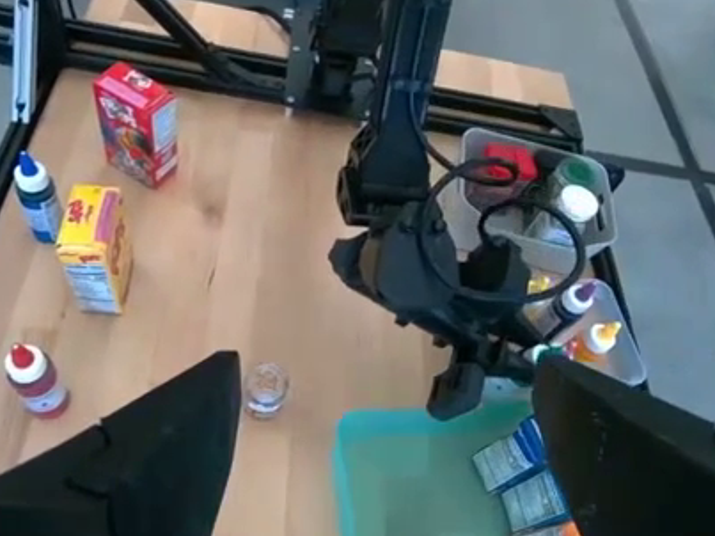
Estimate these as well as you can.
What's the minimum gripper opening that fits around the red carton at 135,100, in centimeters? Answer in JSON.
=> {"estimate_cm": 8.4}
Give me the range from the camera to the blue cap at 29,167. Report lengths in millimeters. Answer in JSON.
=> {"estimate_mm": 533}
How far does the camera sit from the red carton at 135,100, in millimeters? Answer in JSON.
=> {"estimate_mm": 576}
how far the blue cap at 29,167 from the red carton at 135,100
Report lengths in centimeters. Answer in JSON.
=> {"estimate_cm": 12.1}
